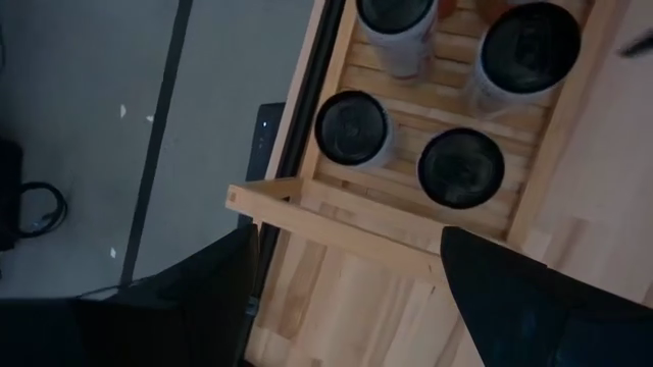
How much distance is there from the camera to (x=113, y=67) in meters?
1.527

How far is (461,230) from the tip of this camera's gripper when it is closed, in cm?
3.2

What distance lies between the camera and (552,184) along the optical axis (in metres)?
0.338

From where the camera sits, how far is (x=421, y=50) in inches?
10.56

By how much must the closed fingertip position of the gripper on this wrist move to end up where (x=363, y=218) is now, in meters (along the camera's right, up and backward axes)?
(0.032, -0.020, -0.291)

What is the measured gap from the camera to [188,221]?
4.691 feet

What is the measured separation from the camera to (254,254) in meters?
0.100

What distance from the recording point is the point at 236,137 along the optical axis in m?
1.342

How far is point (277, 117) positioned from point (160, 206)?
37.21 inches

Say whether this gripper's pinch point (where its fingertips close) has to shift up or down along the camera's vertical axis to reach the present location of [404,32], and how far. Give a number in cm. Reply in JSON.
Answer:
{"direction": "up", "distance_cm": 12.5}

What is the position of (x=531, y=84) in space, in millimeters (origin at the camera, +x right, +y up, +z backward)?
(126, 64, -203)

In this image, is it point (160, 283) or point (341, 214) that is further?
point (341, 214)

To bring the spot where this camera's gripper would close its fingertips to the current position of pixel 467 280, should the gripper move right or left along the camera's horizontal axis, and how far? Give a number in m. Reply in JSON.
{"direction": "right", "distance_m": 0.029}

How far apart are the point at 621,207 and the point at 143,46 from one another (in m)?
1.735

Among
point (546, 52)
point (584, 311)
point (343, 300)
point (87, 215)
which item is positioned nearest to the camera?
point (584, 311)

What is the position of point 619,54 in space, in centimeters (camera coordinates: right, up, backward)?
(28.1, 12.8, -31.5)

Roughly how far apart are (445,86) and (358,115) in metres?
0.176

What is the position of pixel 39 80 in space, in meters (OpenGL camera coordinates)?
(-1.476, 0.544, -1.666)

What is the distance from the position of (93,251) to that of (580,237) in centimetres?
191.7

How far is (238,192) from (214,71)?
1.271m

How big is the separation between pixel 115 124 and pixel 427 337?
1666mm

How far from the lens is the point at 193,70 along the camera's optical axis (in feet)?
4.580

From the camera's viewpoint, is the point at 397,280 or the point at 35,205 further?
the point at 35,205

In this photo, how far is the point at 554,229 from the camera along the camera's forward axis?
1.116 ft

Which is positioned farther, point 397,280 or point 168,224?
point 168,224

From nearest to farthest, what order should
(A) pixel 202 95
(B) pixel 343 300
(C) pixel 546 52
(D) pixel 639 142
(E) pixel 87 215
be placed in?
(C) pixel 546 52 < (D) pixel 639 142 < (B) pixel 343 300 < (A) pixel 202 95 < (E) pixel 87 215

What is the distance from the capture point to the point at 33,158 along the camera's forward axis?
170.1 centimetres
